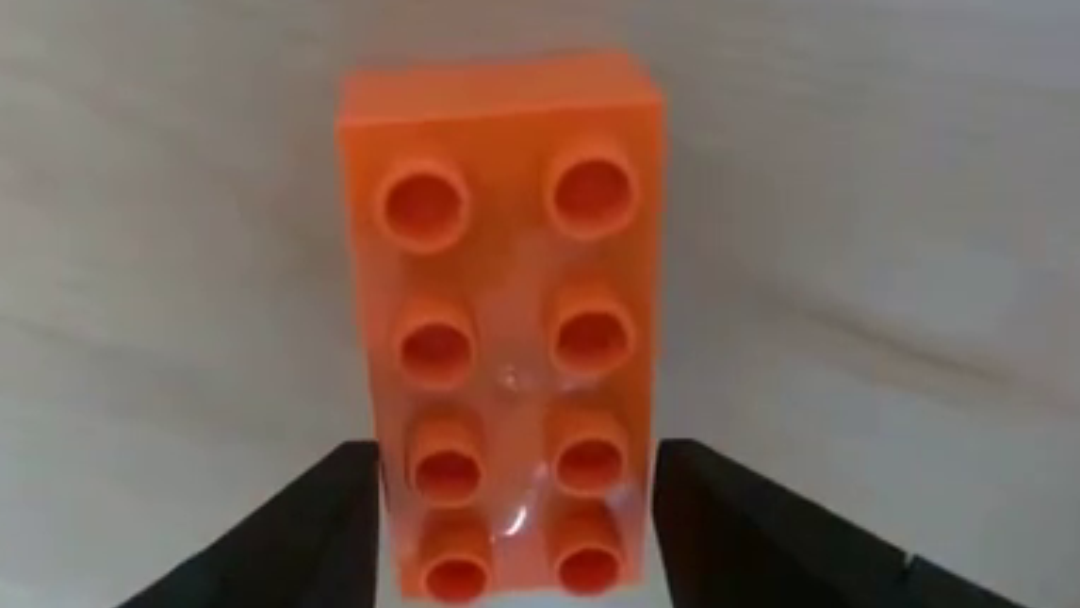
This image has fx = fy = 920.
length the orange block at x=501, y=154 please
In cm, please. Tell me briefly.
Answer:
Around 6.0 centimeters, longest side.
Estimate the orange block at x=501, y=154's real width, not how big it looks in the image. In cm, please. Tell me briefly.
Answer:
Probably around 3.0 centimeters.
Camera-to-orange block at x=501, y=154 range (cm)? Tell me briefly.
Answer:
8.6 centimeters or so.
